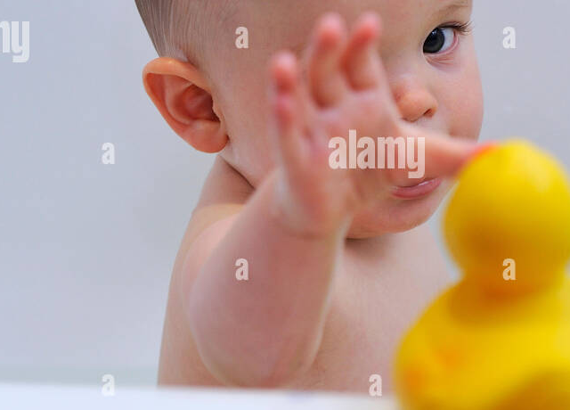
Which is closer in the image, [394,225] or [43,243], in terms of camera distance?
[394,225]

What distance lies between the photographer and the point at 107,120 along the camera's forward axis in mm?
1317

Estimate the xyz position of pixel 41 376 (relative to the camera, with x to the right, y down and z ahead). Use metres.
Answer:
(-0.29, 0.20, 1.33)

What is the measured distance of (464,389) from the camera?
0.46m

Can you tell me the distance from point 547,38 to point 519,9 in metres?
0.04

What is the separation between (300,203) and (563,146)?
2.55 feet

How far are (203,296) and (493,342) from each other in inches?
9.2

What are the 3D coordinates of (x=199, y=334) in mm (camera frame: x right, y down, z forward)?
(-51, 78, 673)

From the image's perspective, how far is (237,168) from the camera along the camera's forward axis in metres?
0.87

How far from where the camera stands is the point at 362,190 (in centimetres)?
52

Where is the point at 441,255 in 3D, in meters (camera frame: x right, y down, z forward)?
(0.15, 0.05, 1.03)

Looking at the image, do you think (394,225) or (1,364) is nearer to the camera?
(394,225)

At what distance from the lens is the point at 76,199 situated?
52.7 inches

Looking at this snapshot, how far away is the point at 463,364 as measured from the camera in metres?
0.47

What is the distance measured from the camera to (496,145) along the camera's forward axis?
1.61ft

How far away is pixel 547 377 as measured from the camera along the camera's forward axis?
44 centimetres

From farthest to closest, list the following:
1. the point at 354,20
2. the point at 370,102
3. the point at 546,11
the point at 546,11 > the point at 354,20 > the point at 370,102

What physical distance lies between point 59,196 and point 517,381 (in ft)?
3.17

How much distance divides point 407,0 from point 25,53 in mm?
684

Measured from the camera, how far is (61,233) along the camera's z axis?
1346mm

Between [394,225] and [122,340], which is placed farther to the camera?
[122,340]

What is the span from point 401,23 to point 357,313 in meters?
0.23

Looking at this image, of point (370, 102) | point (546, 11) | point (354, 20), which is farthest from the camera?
point (546, 11)
